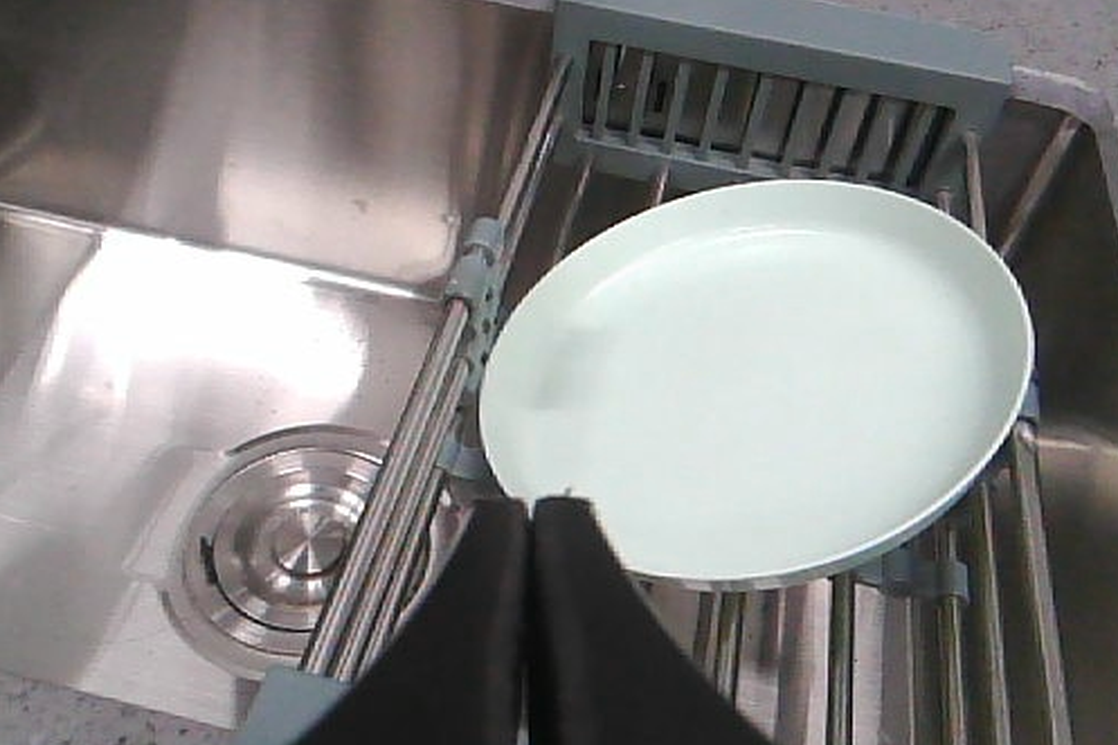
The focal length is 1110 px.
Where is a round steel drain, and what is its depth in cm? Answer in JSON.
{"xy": [300, 550], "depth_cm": 51.5}
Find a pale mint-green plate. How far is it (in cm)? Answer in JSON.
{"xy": [761, 377], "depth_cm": 39.5}
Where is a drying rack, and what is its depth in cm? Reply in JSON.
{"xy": [783, 75], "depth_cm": 48.6}
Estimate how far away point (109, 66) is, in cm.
56.6
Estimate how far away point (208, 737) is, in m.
0.232
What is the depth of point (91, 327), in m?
0.598
